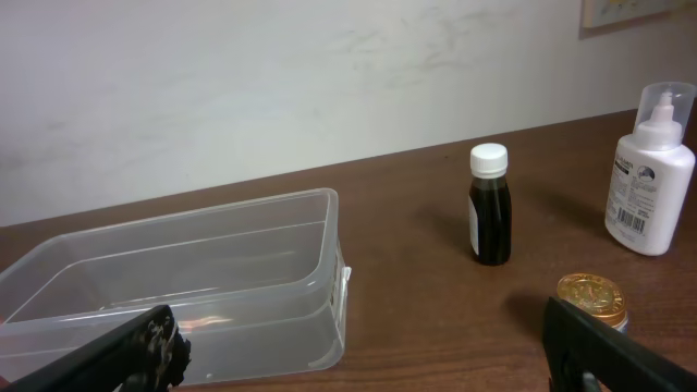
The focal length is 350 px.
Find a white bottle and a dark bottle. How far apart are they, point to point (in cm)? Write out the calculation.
White bottle: pixel (655, 161), depth ≈ 27.0 cm
Dark bottle: pixel (490, 196), depth ≈ 30.6 cm
Gap in the image plane ≈ 11.6 cm
Depth gap = 30.6 − 27.0 = 3.6 cm
Straight-line distance = √(gap in the image plane² + depth gap²) = √(11.6² + 3.6²) = 12.1 cm
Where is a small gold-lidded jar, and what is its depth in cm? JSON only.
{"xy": [591, 292], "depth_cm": 22.9}
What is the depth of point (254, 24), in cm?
54.0
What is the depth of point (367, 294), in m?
0.34
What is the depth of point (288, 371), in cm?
28.2
